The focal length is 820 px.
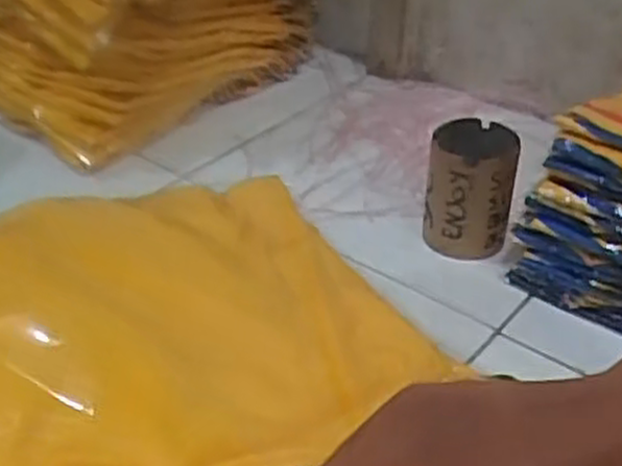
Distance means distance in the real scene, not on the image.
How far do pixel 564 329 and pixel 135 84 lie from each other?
530 mm

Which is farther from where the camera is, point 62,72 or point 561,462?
point 62,72

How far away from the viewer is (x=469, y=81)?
110.6 centimetres

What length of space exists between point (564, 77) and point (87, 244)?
75.9cm

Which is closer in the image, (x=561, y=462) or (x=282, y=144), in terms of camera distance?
(x=561, y=462)

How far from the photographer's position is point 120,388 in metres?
0.31

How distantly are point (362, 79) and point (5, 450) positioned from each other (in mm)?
928

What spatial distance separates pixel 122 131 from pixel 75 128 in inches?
2.07

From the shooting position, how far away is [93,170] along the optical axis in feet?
2.99

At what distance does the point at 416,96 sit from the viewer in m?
1.10

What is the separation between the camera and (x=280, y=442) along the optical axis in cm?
29.7

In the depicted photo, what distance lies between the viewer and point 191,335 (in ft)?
1.12

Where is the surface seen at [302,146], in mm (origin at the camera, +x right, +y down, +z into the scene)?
(-10, -102, 968)

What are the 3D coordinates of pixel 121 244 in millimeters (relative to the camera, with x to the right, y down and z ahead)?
(-87, 5, 380)

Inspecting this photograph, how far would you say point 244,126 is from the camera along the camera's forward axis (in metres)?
1.03

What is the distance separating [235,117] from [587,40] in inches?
16.98

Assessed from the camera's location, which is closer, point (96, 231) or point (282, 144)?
point (96, 231)

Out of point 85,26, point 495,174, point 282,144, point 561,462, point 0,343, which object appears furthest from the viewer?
point 282,144

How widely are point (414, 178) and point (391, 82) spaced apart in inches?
9.40

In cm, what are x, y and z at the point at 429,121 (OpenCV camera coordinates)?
(14.8, -14.0, 101.6)

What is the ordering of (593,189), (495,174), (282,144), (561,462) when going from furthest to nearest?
(282,144) → (495,174) → (593,189) → (561,462)

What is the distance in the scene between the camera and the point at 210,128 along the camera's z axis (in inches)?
38.97

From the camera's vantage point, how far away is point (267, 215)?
0.44 m
